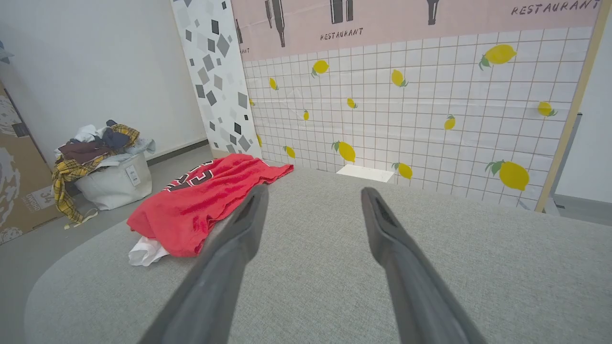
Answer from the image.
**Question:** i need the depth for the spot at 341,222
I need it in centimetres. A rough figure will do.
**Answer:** 34 cm

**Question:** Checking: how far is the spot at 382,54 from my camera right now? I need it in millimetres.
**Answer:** 800 mm

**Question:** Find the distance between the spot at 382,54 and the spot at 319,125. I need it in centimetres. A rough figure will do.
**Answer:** 39 cm

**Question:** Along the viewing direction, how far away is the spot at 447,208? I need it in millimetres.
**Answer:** 351 mm

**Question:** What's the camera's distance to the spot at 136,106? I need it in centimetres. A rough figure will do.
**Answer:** 165 cm

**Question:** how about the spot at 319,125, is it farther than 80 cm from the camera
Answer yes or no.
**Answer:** yes

